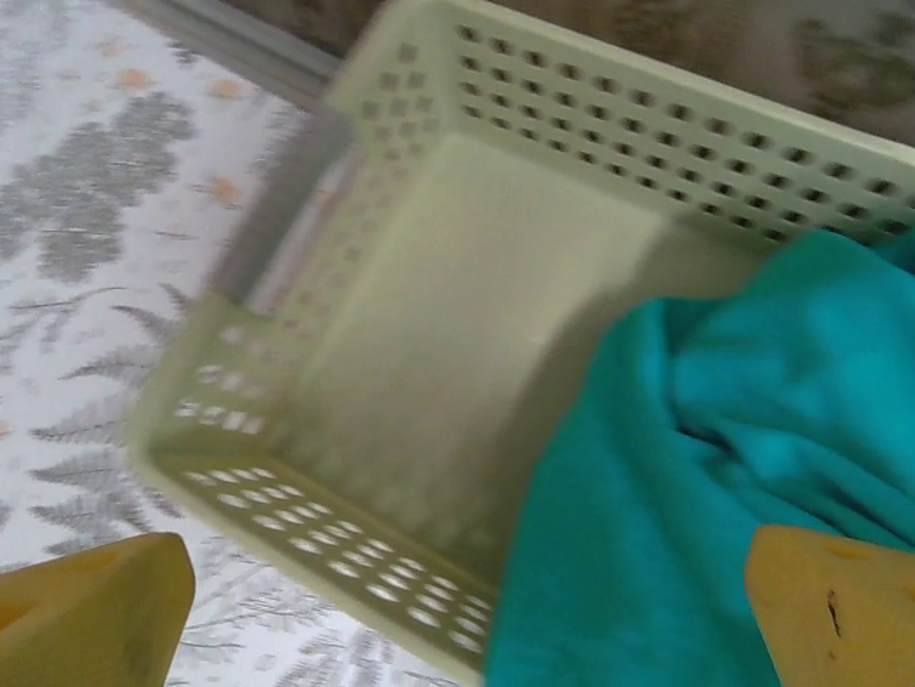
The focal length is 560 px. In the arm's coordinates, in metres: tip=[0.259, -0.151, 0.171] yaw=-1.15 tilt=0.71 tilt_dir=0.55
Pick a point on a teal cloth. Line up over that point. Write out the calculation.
Teal cloth: pixel (729, 415)
Where the gripper would land: (506, 517)
Gap right in the image ≈ 0.075 m
Gap up in the image ≈ 0.032 m
Image right, in the arm's axes = (cos(yaw), sin(yaw)) = (cos(-1.15), sin(-1.15)) = (0.408, -0.913)
Image up, in the arm's axes = (-sin(yaw), cos(yaw)) = (0.913, 0.408)
Move = gap right × image right + gap up × image up = 0.075 × (0.408, -0.913) + 0.032 × (0.913, 0.408) = (0.060, -0.055) m
Goal = tip + move = (0.259, -0.151) + (0.060, -0.055) = (0.319, -0.206) m
Distance to move = √(0.060² + (-0.055)²) = 0.081 m
Lined up to begin with (within 0.02 m)? 0.081 ≥ 0.02, so no
